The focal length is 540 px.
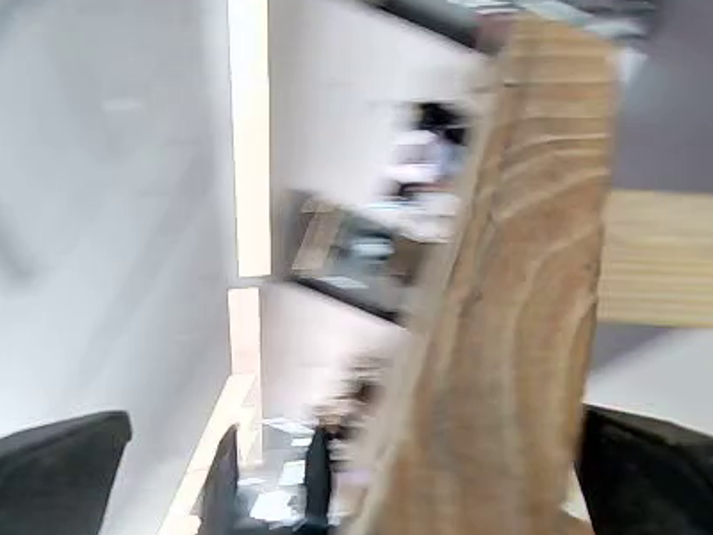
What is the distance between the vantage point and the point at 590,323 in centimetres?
9.2

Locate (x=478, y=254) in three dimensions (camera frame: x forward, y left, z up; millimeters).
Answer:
(98, -22, 2)

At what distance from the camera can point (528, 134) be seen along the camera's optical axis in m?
0.116

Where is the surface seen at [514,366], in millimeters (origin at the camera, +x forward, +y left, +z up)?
(86, -26, -16)

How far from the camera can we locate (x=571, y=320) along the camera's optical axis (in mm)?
91

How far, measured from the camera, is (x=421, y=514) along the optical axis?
0.072m

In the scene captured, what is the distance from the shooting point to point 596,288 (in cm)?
9.8

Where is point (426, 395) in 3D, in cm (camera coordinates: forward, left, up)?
(8.2, -1.1, -2.0)

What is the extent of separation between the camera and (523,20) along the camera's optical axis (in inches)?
5.30

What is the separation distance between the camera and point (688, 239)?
12.7cm

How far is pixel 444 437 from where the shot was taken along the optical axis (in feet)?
0.256

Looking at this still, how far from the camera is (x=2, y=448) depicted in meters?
0.067
